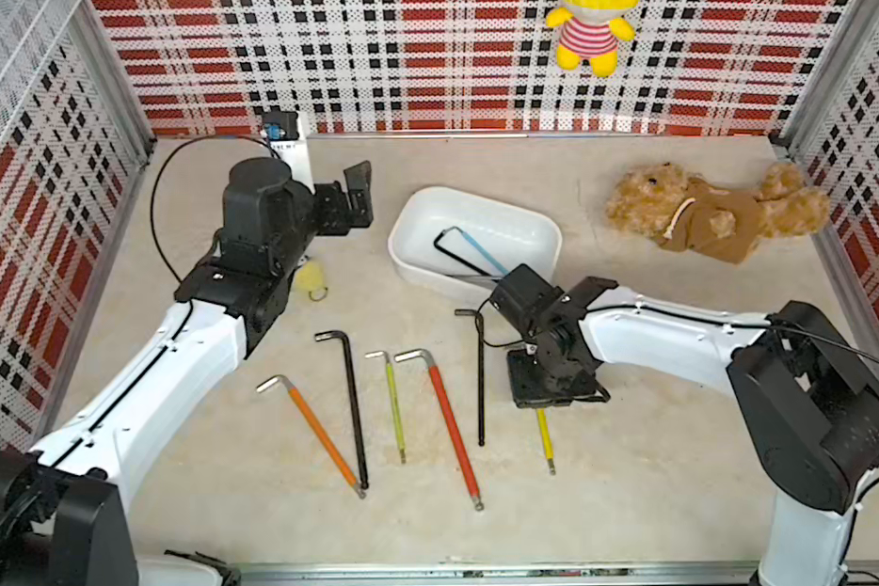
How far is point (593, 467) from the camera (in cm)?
87.4
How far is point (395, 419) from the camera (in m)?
0.92
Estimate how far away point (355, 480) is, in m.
0.86
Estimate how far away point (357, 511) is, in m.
0.84
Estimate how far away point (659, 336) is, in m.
0.59
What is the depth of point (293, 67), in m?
1.19
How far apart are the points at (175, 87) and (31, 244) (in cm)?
37.8
